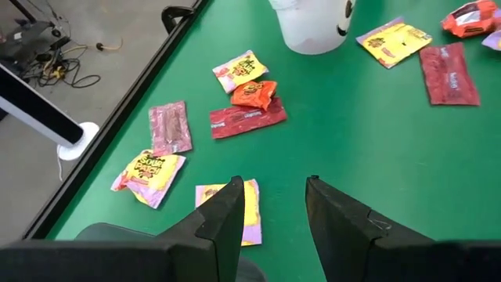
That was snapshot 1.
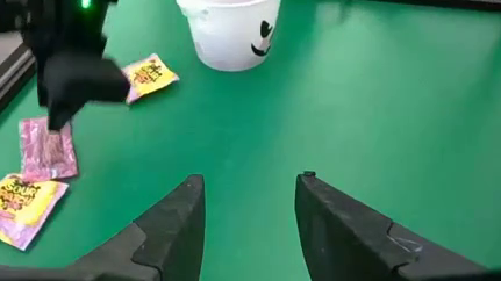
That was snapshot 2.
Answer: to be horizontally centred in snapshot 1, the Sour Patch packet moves right.
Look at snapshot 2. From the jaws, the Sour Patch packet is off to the left as seen in the photo.
